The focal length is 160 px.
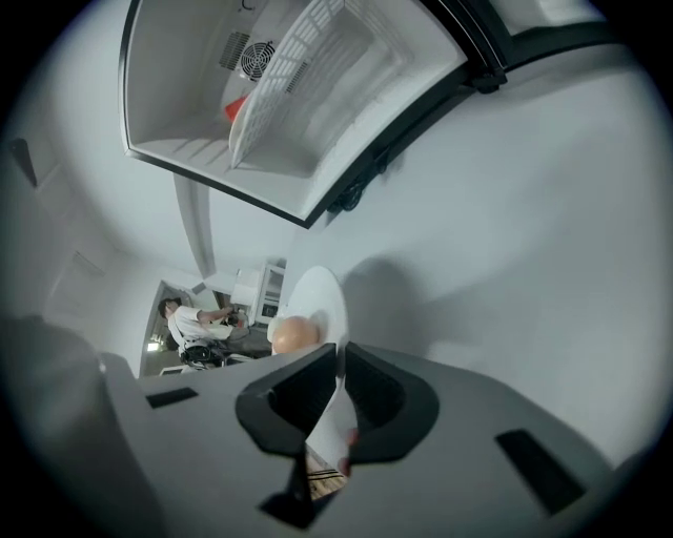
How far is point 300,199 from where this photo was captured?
0.328m

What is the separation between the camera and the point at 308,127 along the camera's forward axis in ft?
1.023

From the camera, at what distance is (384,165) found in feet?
0.640

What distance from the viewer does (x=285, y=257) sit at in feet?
5.113

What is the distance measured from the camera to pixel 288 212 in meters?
0.307

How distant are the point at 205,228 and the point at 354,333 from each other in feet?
5.264

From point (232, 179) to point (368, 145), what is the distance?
24.6cm

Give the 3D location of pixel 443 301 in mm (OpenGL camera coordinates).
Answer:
(86, -28, -120)

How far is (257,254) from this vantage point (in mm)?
1517

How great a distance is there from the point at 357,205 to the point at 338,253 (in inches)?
3.79

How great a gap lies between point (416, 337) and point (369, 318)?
6.5cm

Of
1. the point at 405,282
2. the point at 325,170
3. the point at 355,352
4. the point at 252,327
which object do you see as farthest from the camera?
the point at 252,327

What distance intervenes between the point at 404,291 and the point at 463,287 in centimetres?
5.8

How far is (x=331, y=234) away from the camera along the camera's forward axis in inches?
13.19

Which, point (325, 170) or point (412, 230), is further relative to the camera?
point (325, 170)

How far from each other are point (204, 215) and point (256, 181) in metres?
1.205

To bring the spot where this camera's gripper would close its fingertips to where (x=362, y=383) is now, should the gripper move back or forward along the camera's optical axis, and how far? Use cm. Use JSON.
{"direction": "back", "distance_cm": 2.5}

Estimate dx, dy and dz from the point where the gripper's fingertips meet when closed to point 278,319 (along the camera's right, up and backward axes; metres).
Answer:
(-0.167, -0.091, -0.302)

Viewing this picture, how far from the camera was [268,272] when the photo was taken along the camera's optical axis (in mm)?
1412

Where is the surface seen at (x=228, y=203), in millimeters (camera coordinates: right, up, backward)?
(-780, 447, -923)

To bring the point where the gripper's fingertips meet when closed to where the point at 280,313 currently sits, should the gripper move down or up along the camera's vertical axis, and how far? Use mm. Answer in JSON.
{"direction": "down", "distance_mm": 87}

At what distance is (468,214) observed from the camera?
116mm

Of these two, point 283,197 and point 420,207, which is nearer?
point 420,207

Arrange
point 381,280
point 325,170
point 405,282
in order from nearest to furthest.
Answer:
point 405,282 → point 381,280 → point 325,170

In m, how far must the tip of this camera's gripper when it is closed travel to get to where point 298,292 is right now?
0.099

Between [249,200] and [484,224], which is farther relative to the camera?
[249,200]

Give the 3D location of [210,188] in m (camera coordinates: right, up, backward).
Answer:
(-0.847, 0.514, -0.798)
